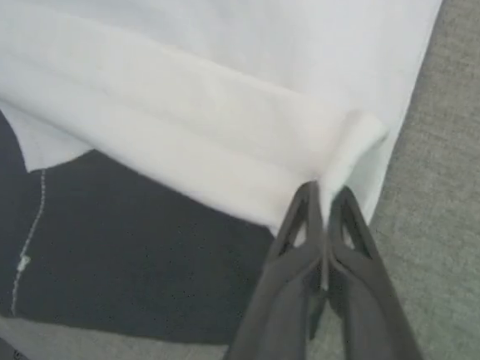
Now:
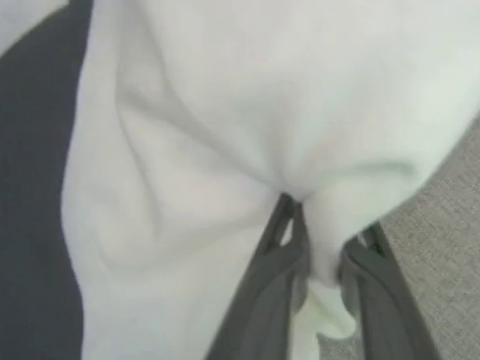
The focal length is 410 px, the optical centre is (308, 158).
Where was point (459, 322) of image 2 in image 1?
out of view
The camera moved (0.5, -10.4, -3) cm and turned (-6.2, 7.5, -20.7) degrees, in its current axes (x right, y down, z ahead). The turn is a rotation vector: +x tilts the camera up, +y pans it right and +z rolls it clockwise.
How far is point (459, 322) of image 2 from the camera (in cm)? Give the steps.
Same point in image 1: out of view, so can't triangulate
Depth ≈ 14.7 cm
